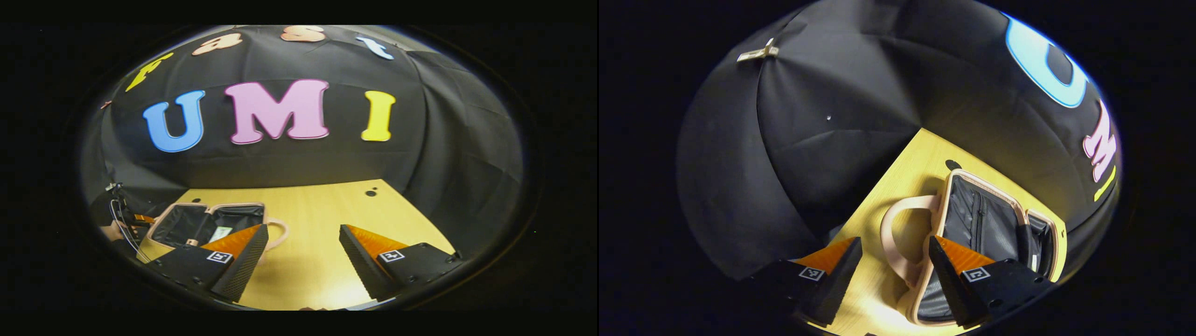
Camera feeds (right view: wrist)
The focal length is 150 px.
Let me know the depth of pixel (x=946, y=193). Report lengths in millimetres. Return JSON.
Answer: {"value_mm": 232}
Tell me the distance between pixel (x=867, y=98) and the suitcase at (x=986, y=219). Report lengths in millimetres. Return JSON.
Answer: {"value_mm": 401}
Tell me: the suitcase at (x=986, y=219) or pixel (x=867, y=98), which is nearer the camera? Return JSON.
Answer: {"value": "suitcase at (x=986, y=219)"}
How far off is pixel (x=890, y=181) from pixel (x=825, y=103)? Report lengths in millimetres. Return JSON.
Answer: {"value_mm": 259}
Straight-line distance, pixel (x=869, y=82) to pixel (x=946, y=193)? Report lengths in millimetres. Return JSON.
Answer: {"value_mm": 318}
If I'm looking through this camera, how far away is pixel (x=869, y=82)? Report lengths in millimetres. Return JSON.
Answer: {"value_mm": 292}
Can you measure pixel (x=959, y=177) to pixel (x=960, y=271)? Report lengths in millimetres. Return JSON.
Answer: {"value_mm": 223}
Checking: how far is pixel (x=960, y=271) from my camera right now? Report lengths in millimetres. Return JSON.
Answer: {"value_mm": 73}
